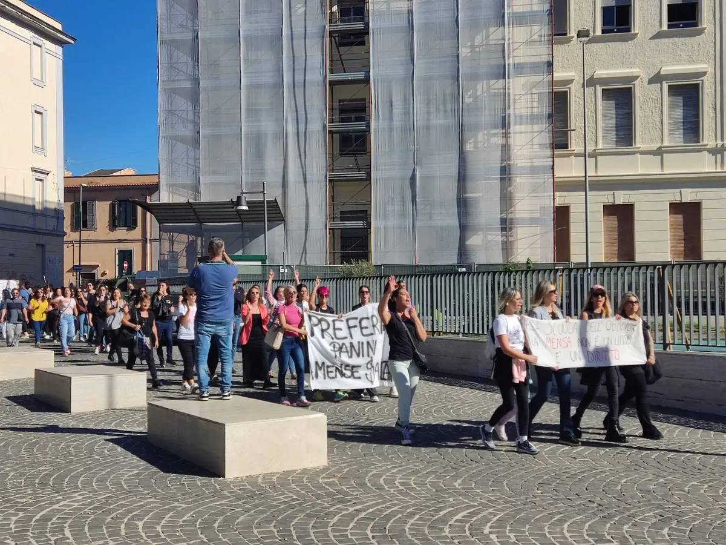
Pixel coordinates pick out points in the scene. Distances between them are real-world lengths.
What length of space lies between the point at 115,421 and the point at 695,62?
3140 cm

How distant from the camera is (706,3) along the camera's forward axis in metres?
34.2

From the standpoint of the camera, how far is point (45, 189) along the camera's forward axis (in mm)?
44188

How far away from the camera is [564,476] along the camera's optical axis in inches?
288

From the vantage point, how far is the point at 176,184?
35625 millimetres

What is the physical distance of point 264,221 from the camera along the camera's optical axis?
115ft

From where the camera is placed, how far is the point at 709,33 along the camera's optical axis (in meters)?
34.3

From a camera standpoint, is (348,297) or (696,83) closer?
(348,297)

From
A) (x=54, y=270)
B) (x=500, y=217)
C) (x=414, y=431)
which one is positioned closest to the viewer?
(x=414, y=431)

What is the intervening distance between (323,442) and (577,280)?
699cm

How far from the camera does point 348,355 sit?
11.6 meters

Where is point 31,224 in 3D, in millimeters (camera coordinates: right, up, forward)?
(-17540, 2510, 42844)

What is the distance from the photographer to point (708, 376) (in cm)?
1094

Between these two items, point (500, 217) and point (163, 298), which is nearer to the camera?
point (163, 298)

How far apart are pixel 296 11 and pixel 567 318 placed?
2893cm

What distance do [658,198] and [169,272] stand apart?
69.2 feet

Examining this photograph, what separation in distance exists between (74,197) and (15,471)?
63967mm

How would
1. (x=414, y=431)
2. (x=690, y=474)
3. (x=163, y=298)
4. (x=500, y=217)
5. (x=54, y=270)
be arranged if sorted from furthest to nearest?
(x=54, y=270) > (x=500, y=217) > (x=163, y=298) > (x=414, y=431) > (x=690, y=474)

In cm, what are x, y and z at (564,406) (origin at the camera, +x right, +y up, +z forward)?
(222, -147, 894)

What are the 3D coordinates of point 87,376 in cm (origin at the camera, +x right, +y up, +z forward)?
(-392, -147, 1152)

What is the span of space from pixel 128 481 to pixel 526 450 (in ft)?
12.8

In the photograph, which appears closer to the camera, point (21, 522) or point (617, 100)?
point (21, 522)

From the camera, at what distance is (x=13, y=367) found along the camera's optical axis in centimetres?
1568
